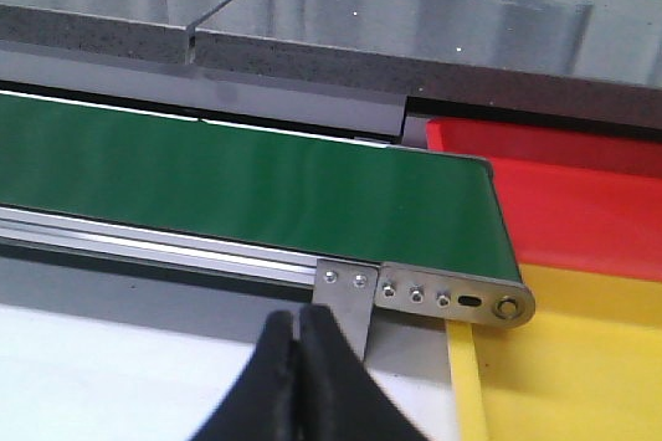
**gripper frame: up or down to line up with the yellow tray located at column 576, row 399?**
Down.

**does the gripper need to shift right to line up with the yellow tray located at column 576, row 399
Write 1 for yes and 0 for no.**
1

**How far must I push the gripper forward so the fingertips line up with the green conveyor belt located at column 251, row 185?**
26.5 cm.

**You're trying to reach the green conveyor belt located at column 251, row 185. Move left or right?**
Left.

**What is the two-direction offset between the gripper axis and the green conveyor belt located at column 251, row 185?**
Left by 3.1 cm; down by 6.3 cm.

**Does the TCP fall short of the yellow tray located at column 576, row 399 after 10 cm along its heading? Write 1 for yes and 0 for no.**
1

